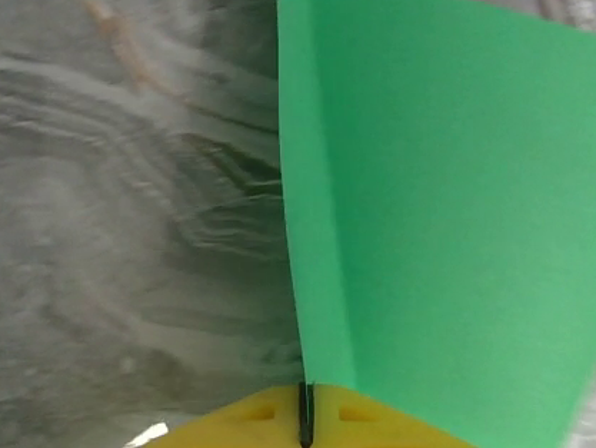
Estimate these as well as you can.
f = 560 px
What's the z-distance of the paper plane located at 462,209 from the camera?
1: 0.07 meters
2: 0.11 meters
2
How far off is the spot at pixel 67,109 from whoever took this picture?
1: 0.08 meters
2: 0.33 meters
3: 0.21 meters
4: 0.13 meters
1
What depth does the camera see the spot at pixel 535,186 at?
1: 0.12 meters
2: 0.08 meters
1
